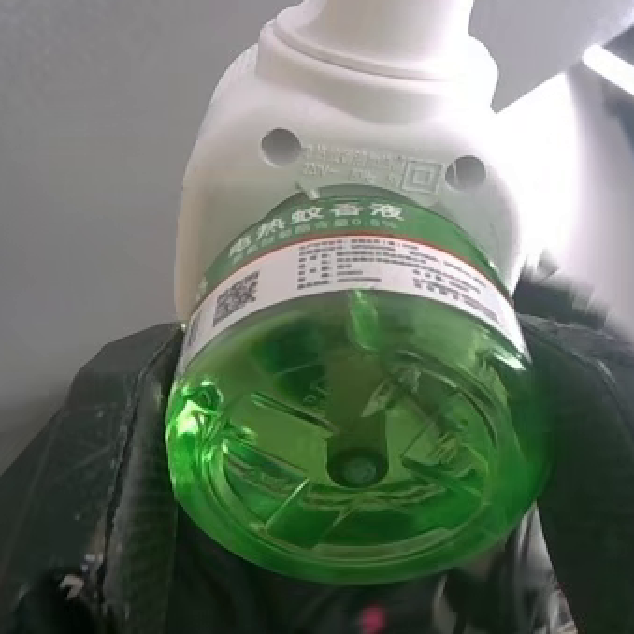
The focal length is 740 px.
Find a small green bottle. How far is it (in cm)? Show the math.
Pixel: (356, 423)
Opposite edges: (334, 198), (369, 581)
Size in the image = √((369 - 334)² + (581 - 198)²) = 385 px
Actual size ≈ 4.6 cm
Depth = focal length × actual size / size in the image = 740 × 4.6 / 385 = 8.8 cm
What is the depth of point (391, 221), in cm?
8.6
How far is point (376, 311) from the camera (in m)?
0.074
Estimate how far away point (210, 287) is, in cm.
8.9
